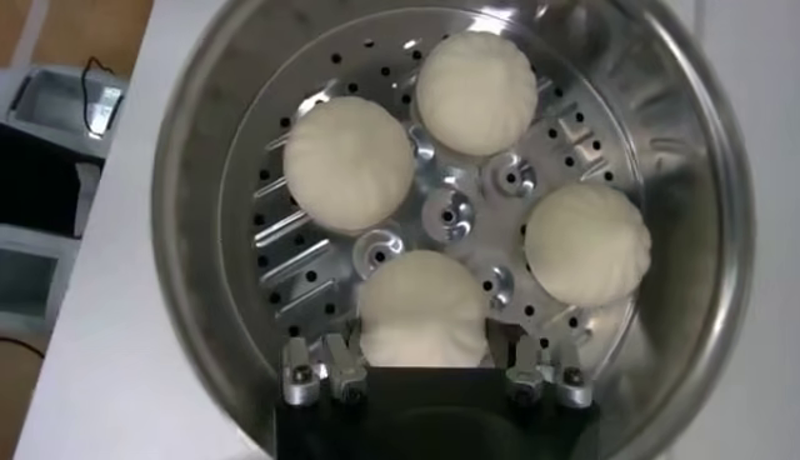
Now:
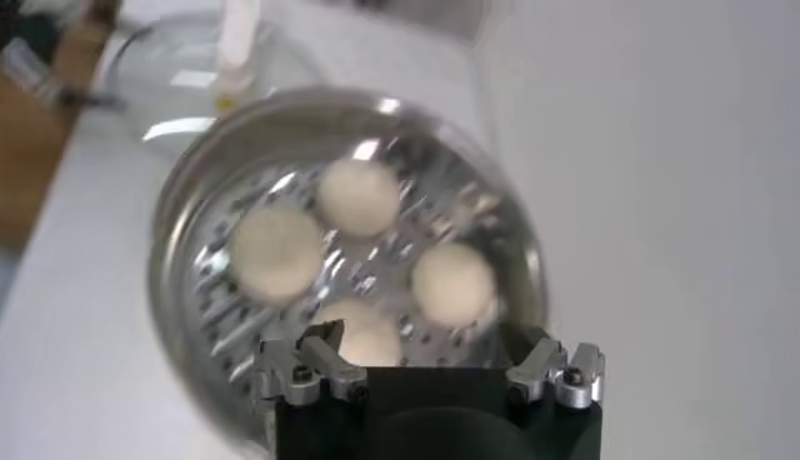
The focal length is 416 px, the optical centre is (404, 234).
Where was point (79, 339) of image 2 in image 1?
[134, 251]
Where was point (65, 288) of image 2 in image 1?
[122, 194]
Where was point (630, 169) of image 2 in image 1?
out of view
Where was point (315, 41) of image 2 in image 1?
out of view
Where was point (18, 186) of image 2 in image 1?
[129, 65]
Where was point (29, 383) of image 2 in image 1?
[91, 288]
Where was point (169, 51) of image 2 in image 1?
out of view
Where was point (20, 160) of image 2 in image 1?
[130, 38]
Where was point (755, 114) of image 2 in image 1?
out of view
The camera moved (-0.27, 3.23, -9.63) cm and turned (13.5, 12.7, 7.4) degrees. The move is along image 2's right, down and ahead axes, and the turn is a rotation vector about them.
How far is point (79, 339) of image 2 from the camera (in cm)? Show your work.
Match in image 1: (134, 251)
Lens distortion: small
Corrected for the turn = (134, 251) rotated by (-13.5, -12.7, -7.4) degrees = (-31, 419)
Shift in x = -31 - 79 = -110 px
Pixels from centre = -31 - 404 = -435 px
Depth = (focal length × move right - pixels from centre × move ahead) / shift = (416 × (-0.27) - (-435) × (-9.63)) / (-110) = (-112.32 - 4189.05) / (-110) = -4301.37 / (-110) = 39.1 cm
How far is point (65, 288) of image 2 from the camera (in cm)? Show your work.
Match in image 1: (122, 194)
Lens distortion: small
Corrected for the turn = (122, 194) rotated by (-13.5, -12.7, -7.4) degrees = (-43, 347)
Shift in x = -43 - 65 = -108 px
Pixels from centre = -43 - 404 = -447 px
Depth = (focal length × move right - pixels from centre × move ahead) / shift = (416 × (-0.27) - (-447) × (-9.63)) / (-108) = (-112.32 - 4304.61) / (-108) = -4416.93 / (-108) = 40.9 cm
